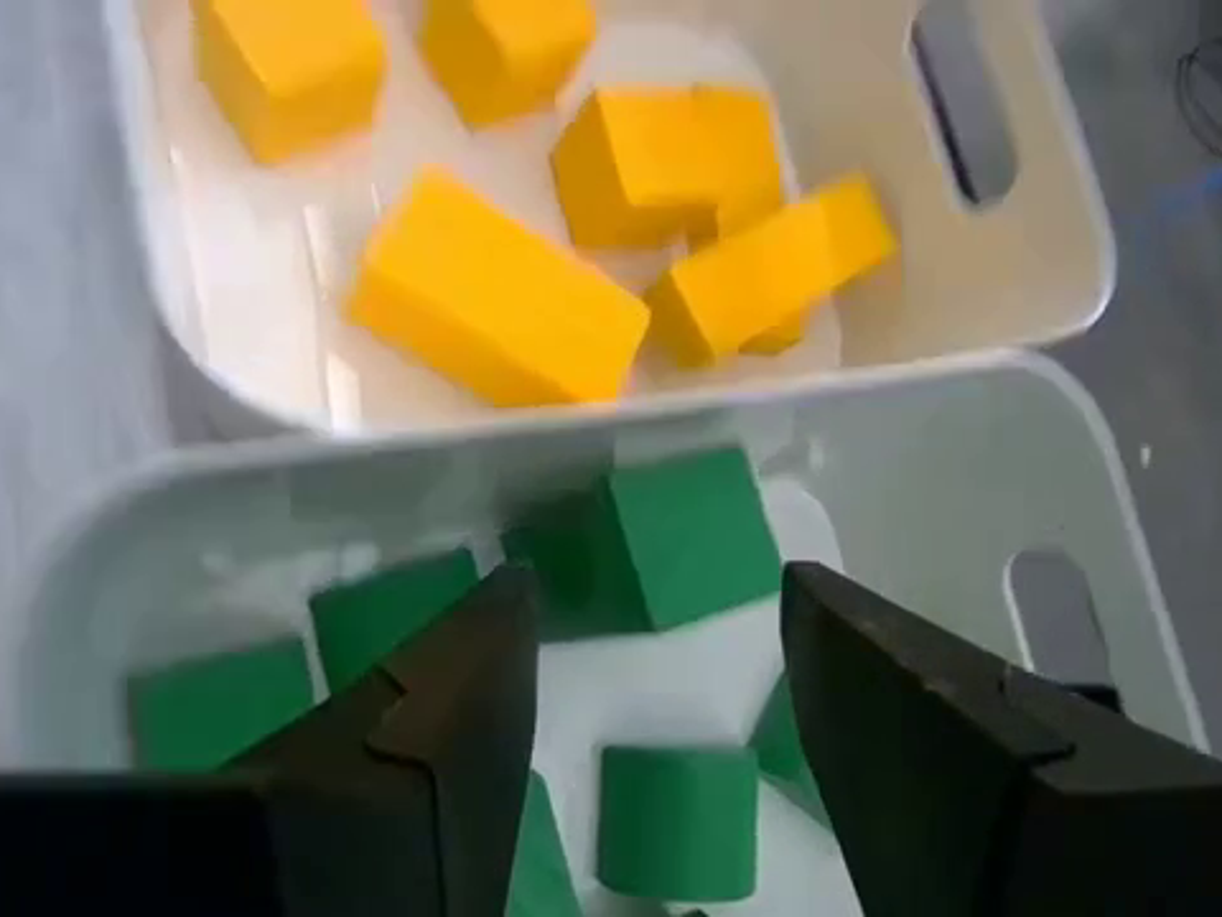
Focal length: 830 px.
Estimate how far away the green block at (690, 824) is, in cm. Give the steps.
True size ≈ 3.4 cm
Opposite edges: (599, 824), (754, 824)
Apparent size = 754 − 599 = 155 px
Distance = focal length × true size / apparent size = 830 × 3.4 / 155 = 18.2 cm
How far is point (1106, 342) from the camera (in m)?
1.660
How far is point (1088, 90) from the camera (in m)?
1.853
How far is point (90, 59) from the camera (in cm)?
18.5
